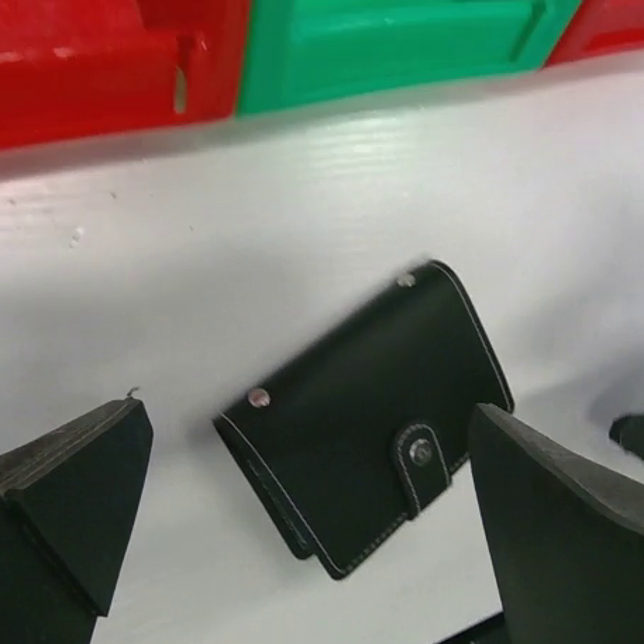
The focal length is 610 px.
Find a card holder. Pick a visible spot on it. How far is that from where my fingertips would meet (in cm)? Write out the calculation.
Where the fingertips would meet: at (306, 413), depth ≈ 14.9 cm
Card holder: at (344, 433), depth ≈ 21.6 cm
Forward = object depth - fingertip depth = 21.6 - 14.9 = 6.7 cm
Right of the fingertips ≈ 1.1 cm
Down from the fingertips ≈ 1.4 cm
Straight-line distance = √(forward² + right² + down²) = √(6.7² + 1.1² + 1.4²) = 6.9 cm
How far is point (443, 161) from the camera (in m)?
0.242
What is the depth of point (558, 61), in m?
0.231
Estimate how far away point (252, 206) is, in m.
0.207
